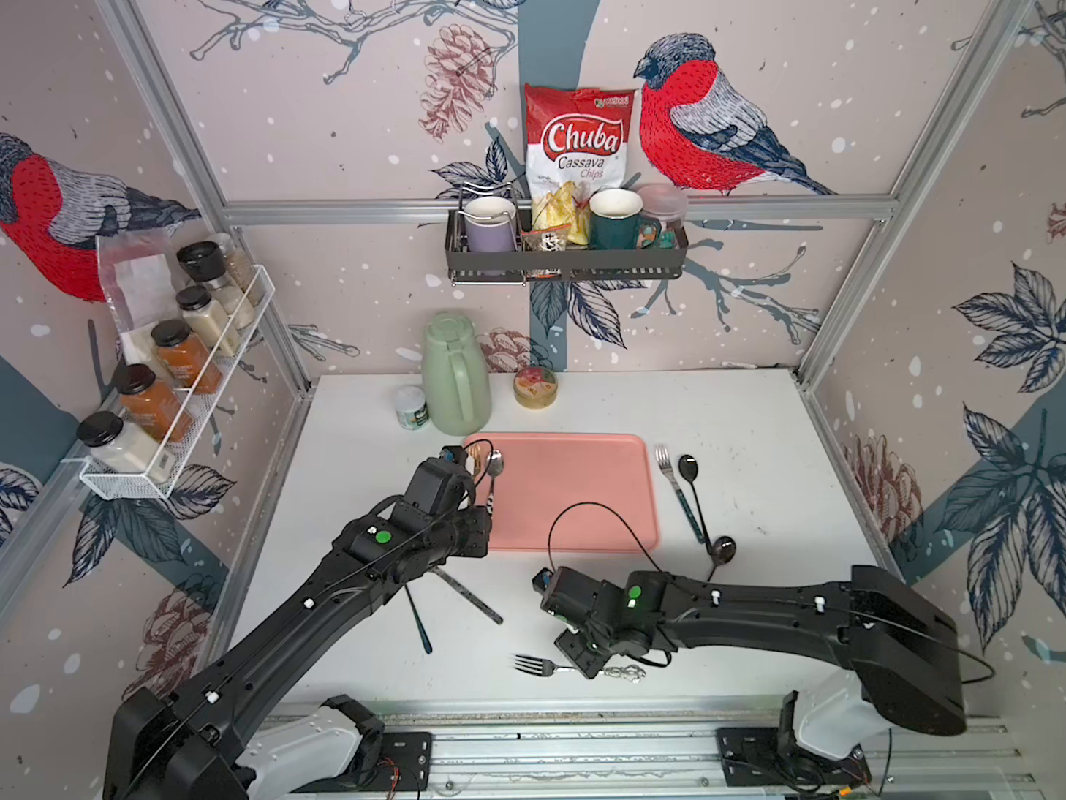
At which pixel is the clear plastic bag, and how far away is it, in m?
(140, 268), 0.708 m
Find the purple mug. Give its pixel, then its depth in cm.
(491, 220), 80.8 cm
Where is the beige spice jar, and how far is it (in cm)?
(203, 315), 77.0 cm
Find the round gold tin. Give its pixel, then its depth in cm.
(534, 387), 117.3 cm
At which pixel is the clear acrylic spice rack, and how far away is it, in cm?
(181, 314), 76.9 cm
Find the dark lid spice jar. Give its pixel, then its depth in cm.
(203, 261), 79.7 cm
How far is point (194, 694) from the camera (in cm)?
41.4
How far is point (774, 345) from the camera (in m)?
1.255
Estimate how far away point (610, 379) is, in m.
1.238
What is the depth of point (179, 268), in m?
0.782
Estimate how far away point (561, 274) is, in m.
0.887
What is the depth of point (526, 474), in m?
1.065
